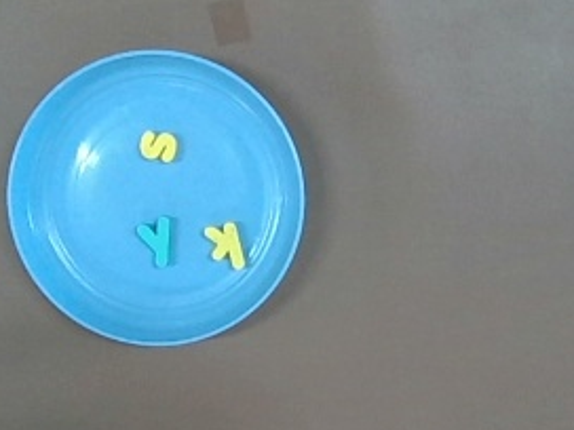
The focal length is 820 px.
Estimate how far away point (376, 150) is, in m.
0.567
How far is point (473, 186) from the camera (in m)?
0.569
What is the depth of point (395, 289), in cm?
57.6
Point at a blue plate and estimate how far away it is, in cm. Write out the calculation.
Location: (112, 199)
Edge pixels: (9, 198), (304, 198)
Size in the image = 304 - 9 = 295 px
Physical size ~ 19.8 cm
Depth = focal length * physical size / size in the image = 820 * 19.8 / 295 = 55.0 cm
